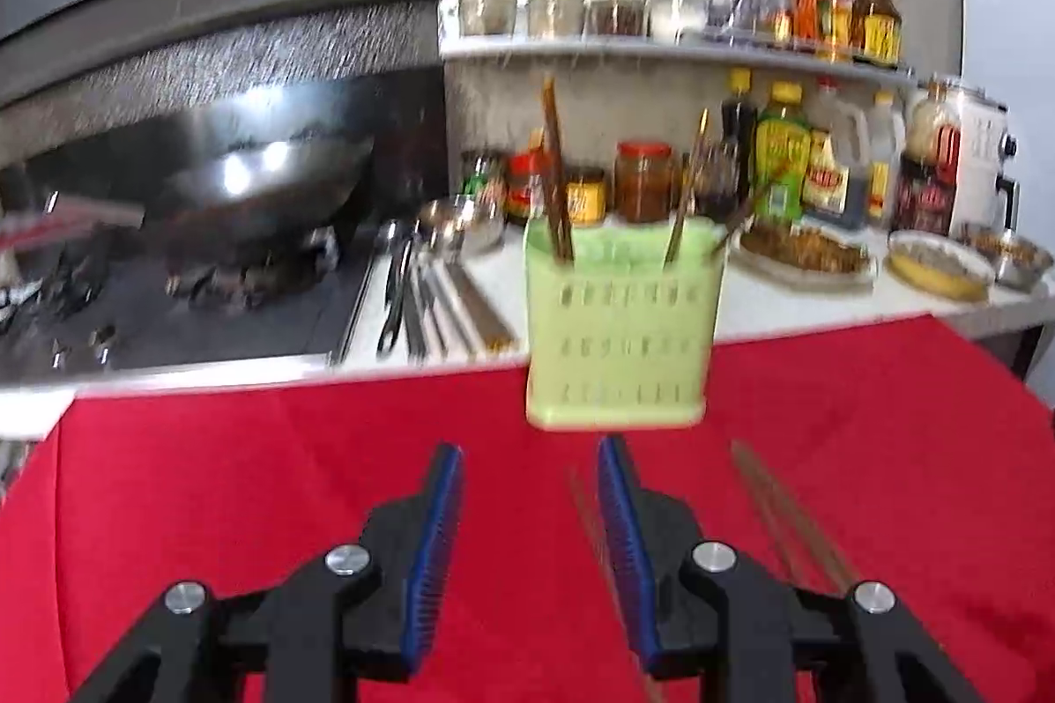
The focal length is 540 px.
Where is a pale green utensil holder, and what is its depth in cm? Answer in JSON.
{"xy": [618, 327], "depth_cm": 36.9}
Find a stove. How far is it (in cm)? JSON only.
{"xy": [148, 331], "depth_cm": 53.9}
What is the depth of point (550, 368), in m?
0.389
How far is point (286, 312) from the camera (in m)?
0.570
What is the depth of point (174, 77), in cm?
67.0
